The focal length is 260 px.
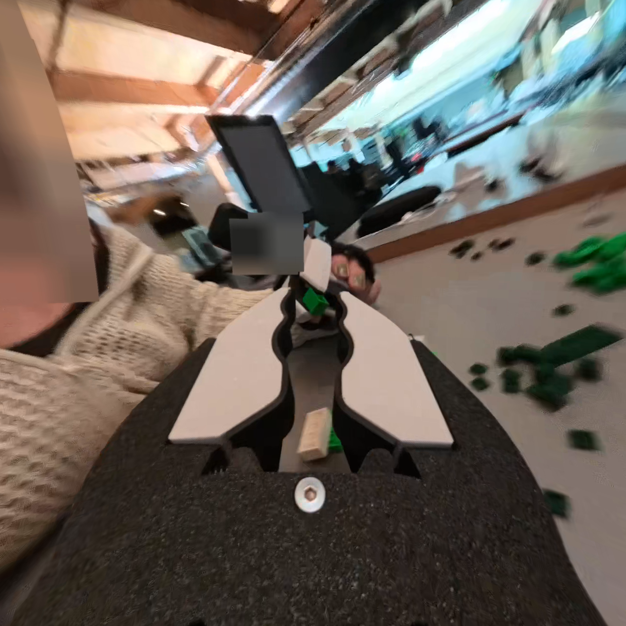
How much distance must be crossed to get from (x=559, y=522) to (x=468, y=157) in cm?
121.6

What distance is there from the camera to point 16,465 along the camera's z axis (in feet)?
0.661

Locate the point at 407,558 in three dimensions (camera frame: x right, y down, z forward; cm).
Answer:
(1.5, 3.9, 4.2)

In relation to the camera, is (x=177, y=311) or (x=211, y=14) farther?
(x=211, y=14)

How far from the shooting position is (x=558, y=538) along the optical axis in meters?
0.047

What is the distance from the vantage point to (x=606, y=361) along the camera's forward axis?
0.479ft

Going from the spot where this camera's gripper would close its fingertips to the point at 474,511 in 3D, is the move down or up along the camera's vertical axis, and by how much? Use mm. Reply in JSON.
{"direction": "down", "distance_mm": 48}

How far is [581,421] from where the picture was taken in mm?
128

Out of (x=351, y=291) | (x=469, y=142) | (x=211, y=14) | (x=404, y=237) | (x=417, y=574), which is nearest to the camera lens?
(x=417, y=574)

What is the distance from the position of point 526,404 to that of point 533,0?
23.645 ft

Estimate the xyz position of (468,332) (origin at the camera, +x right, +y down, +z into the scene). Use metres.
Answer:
(0.129, 0.016, 0.218)

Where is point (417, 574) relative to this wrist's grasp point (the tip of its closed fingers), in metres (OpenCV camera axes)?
(0.016, 0.050, -0.103)

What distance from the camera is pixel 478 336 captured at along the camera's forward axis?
0.682 feet

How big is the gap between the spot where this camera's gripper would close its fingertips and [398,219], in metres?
0.502

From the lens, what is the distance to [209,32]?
10.759 feet

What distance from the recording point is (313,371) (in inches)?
10.88

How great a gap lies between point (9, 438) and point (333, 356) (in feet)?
0.893

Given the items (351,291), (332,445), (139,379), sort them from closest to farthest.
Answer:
(332,445) → (351,291) → (139,379)

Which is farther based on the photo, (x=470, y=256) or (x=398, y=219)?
(x=398, y=219)

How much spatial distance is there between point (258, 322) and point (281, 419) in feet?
0.136

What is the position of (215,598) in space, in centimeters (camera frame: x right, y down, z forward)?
(-1.4, 4.1, 3.8)

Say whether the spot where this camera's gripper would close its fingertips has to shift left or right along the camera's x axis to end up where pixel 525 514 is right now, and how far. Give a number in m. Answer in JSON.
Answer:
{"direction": "right", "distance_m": 0.041}

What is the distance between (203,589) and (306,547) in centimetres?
1.6

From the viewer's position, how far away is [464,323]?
23.0 centimetres

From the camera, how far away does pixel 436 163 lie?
9.242 feet

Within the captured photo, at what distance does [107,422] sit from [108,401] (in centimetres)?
2.2

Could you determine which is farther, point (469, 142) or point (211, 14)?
point (211, 14)
